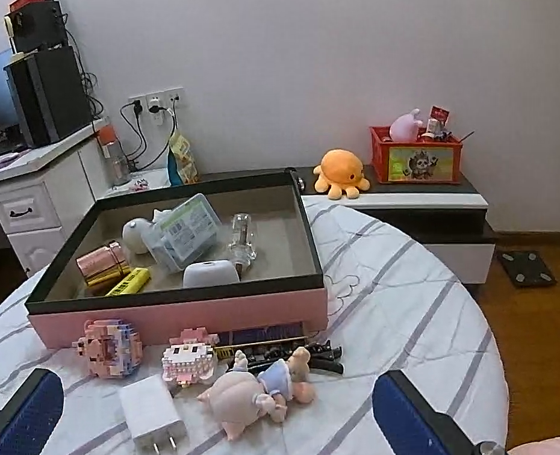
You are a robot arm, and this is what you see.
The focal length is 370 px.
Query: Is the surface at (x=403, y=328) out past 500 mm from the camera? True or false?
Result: false
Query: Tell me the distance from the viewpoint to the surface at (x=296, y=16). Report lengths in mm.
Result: 1243 mm
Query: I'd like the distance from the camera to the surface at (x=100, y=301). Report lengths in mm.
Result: 285 mm
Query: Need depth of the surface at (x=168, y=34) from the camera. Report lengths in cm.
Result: 128.3 cm
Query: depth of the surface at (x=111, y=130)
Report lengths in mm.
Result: 1379 mm
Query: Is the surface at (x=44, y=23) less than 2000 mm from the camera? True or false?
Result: true
